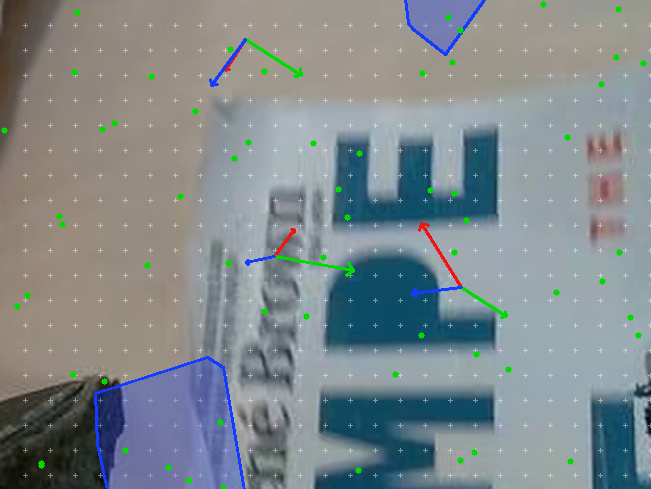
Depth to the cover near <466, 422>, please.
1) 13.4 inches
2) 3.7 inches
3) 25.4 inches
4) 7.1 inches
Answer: 4
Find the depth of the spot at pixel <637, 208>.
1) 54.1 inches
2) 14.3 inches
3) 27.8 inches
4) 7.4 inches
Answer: 4
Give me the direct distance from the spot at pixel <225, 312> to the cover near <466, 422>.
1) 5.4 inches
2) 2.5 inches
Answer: 2
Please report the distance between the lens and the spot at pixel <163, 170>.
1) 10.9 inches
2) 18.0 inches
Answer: 1
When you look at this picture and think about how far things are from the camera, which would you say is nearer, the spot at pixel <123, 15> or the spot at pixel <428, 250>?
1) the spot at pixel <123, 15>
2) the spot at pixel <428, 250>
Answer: 2
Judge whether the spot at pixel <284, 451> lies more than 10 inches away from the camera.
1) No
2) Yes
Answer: 1
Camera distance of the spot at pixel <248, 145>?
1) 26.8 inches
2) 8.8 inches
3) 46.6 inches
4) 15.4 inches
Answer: 2
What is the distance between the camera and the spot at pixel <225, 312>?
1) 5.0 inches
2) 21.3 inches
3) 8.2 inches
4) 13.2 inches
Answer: 3
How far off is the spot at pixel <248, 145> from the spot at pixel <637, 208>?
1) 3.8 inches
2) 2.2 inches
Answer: 1
